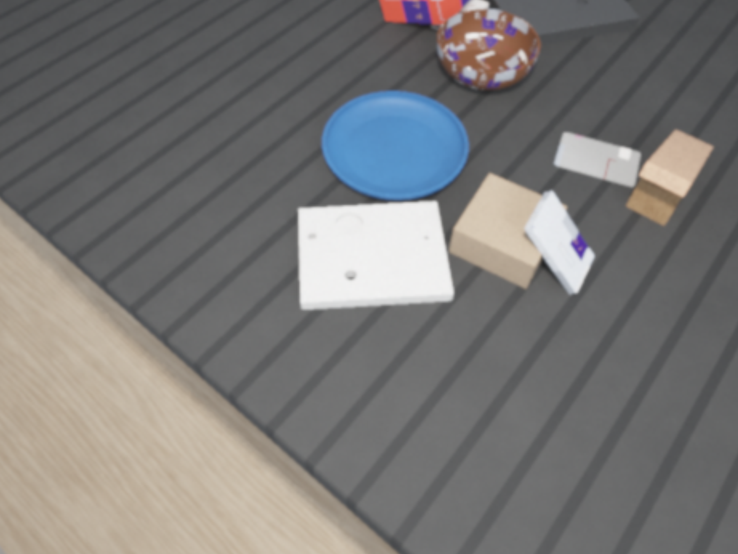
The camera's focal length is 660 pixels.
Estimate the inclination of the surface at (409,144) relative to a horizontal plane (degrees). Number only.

0

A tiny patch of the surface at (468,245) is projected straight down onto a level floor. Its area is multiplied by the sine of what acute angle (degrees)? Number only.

1

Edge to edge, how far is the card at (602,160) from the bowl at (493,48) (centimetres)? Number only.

8

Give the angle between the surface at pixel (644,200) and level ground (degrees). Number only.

90

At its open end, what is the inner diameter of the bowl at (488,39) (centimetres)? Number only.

12

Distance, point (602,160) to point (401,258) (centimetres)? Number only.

27

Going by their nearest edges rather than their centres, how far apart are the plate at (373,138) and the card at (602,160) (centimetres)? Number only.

10

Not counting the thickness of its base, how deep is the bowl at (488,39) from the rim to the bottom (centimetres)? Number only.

4

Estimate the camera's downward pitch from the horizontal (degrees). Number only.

58

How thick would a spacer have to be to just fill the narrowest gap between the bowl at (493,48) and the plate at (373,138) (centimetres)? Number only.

4

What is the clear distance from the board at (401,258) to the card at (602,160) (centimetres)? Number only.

15

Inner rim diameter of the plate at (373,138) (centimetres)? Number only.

15

